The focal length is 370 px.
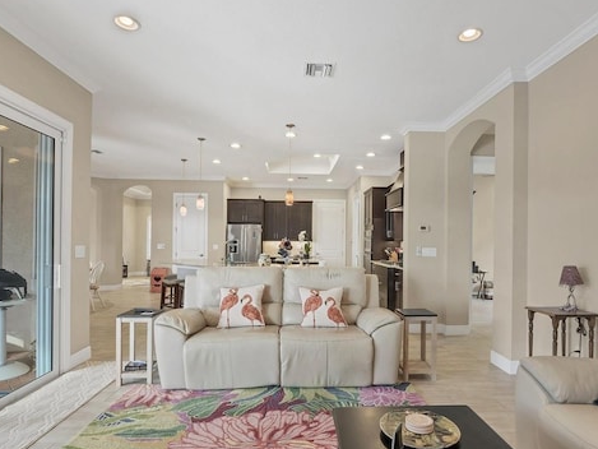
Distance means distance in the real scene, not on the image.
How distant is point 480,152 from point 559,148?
8.15ft

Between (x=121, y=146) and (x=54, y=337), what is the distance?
392 centimetres

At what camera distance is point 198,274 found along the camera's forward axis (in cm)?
367

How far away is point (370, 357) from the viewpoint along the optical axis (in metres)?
3.03

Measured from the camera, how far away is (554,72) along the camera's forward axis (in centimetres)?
310

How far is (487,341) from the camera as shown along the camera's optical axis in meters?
4.60

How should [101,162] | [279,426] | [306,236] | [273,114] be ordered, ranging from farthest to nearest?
[306,236] > [101,162] > [273,114] > [279,426]

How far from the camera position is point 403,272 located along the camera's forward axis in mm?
5119

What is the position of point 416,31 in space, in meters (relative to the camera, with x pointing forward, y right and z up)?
(2.77, 0.89, 1.46)

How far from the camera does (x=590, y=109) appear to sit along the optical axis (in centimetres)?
269

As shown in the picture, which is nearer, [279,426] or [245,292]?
[279,426]

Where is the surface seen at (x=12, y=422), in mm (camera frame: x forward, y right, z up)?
(2532, -1949, -1354)

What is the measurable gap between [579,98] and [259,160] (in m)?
5.38

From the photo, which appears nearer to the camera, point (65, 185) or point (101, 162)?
point (65, 185)

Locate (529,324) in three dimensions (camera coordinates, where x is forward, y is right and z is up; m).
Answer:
(3.02, 1.97, -0.86)

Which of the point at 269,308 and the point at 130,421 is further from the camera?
the point at 269,308

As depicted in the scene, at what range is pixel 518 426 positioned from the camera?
199 centimetres

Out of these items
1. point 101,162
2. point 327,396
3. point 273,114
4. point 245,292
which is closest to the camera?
point 327,396

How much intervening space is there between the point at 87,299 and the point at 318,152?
4.30 m

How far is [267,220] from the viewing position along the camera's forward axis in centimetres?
1012

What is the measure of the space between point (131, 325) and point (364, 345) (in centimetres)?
201

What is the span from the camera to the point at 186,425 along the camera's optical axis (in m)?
2.48

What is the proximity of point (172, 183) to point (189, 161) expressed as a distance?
6.19 feet
